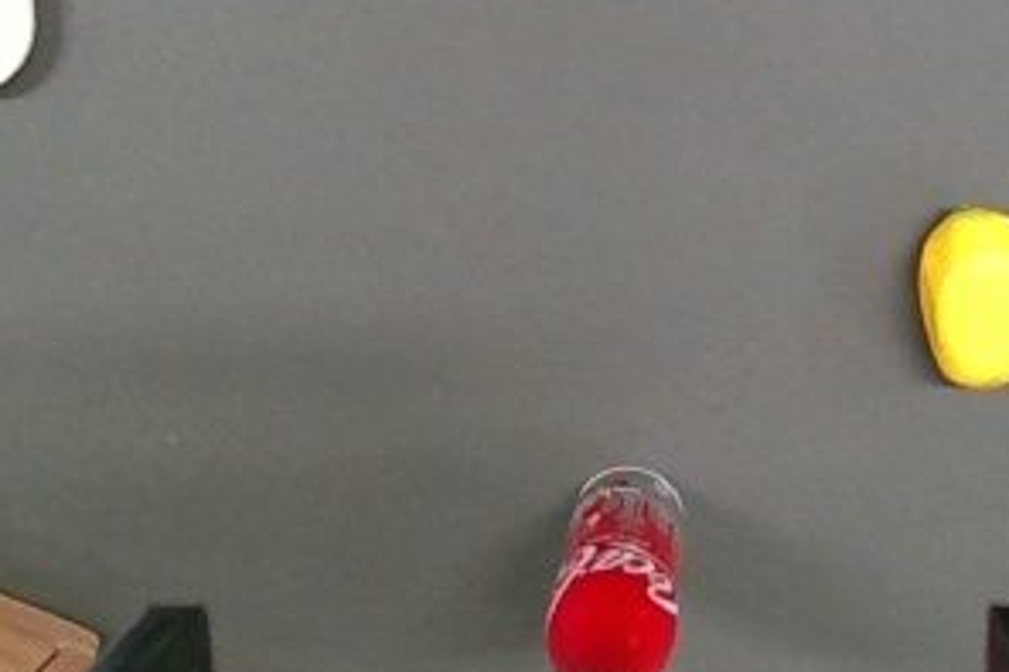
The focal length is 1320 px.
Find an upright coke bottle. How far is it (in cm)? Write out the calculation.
Pixel: (615, 622)
Edge pixels: (546, 619), (679, 626)
Apparent size = √((679 − 546)² + (626 − 619)²) = 133 px
Actual size ≈ 5.4 cm
Depth = focal length × actual size / apparent size = 1320 × 5.4 / 133 = 53.6 cm
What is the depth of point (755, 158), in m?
0.601
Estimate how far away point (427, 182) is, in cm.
60.5
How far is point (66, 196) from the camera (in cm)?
60.8
